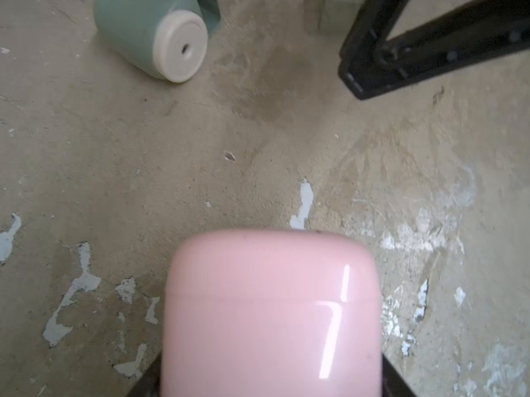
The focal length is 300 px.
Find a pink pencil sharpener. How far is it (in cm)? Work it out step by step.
Position in the image: (270, 332)
Edge pixels: (162, 343), (381, 343)
Span in pixels = 381 - 162 = 219 px
Actual span ≈ 5.0 cm
Distance from the camera = focal length × actual span / span in pixels = 300 × 5.0 / 219 = 6.8 cm
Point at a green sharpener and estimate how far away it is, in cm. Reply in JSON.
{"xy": [151, 18], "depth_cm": 19.6}
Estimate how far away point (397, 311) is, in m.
0.191
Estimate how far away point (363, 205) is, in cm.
21.3
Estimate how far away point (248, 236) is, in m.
0.069
